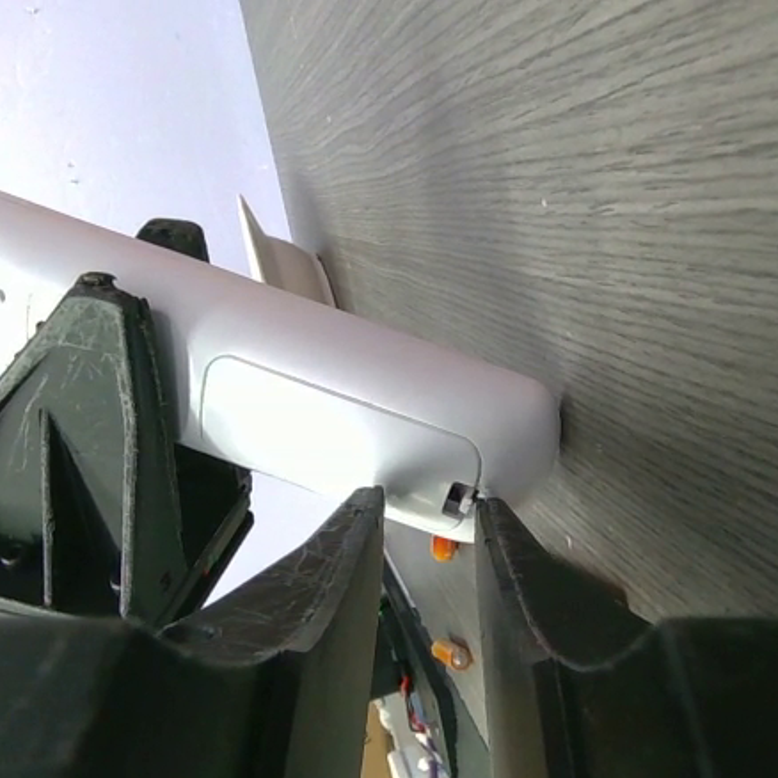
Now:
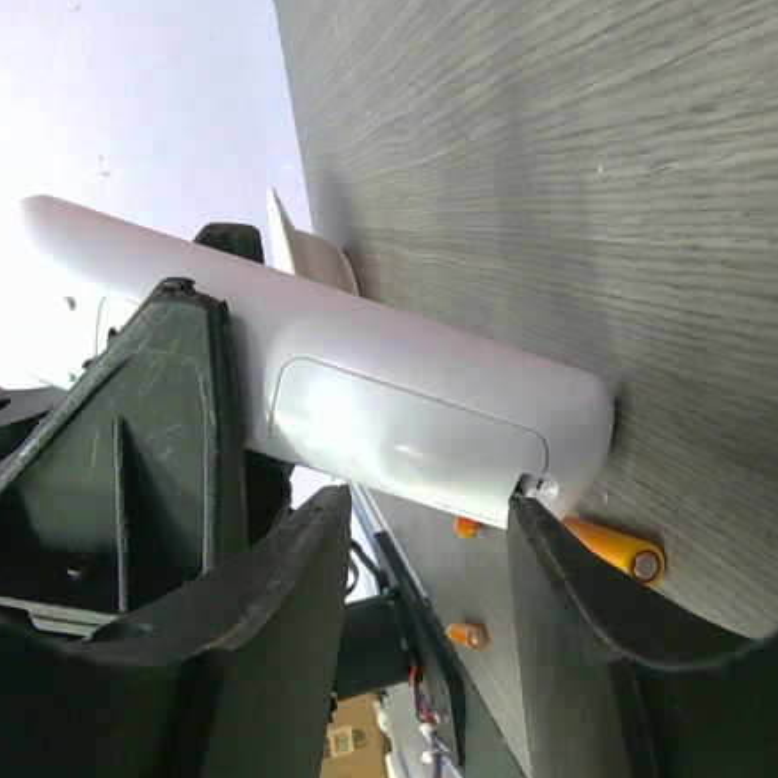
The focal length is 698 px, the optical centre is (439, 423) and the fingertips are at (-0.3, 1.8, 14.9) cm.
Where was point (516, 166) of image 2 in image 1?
[464, 189]
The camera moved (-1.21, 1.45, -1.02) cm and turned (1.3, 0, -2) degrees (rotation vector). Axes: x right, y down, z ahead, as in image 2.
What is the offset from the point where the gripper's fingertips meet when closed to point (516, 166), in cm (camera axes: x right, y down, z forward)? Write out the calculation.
Match in image 1: (464, 189)
Lens distortion: small
With the camera's turn undone = (464, 189) rotated by (-1.3, 0, 2) degrees = (472, 207)
Shift in x = 472 - 516 = -44 px
Pixels from centre = 472 - 439 = 33 px
Depth = (focal length · move right - pixels from centre · move ahead) / shift = (698 · (-1.21) - 33 · (-1.02)) / (-44) = (-844.58 - (-33.66)) / (-44) = -810.92 / (-44) = 18.4 cm
Right of the camera = (x - centre x) · depth / focal length = (516 - 439) · 18.4 / 698 = 2.0 cm
Down from the camera = (y - centre y) · depth / focal length = (166 - 423) · 18.4 / 698 = -6.8 cm
Offset = (right, down, depth) - fingertips = (2.0, -6.8, 18.4) - (-0.3, 1.8, 14.9) = (2.3, -8.6, 3.5) cm
Between the fingers? no
